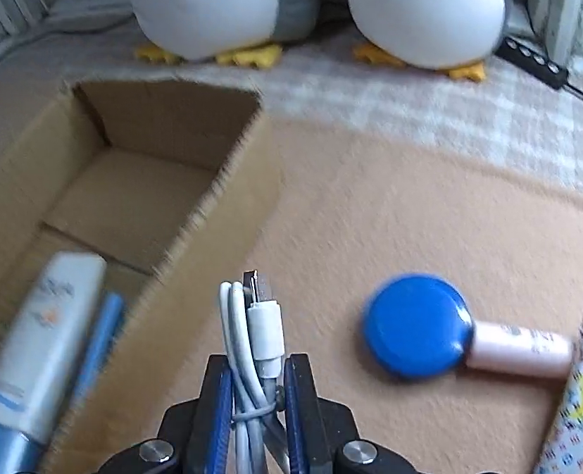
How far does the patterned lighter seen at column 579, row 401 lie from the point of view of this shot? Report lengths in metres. It's roughly 0.150 metres from the lens.
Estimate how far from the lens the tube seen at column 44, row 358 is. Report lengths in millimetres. It's about 187 millimetres away.
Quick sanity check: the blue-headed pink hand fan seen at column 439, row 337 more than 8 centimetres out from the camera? Yep.
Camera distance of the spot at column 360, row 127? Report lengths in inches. 11.4 inches, roughly.
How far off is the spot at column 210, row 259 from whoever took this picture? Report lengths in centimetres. It's 19.4 centimetres away.
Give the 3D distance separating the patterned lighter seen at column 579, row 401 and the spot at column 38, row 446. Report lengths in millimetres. Roughly 249 millimetres.
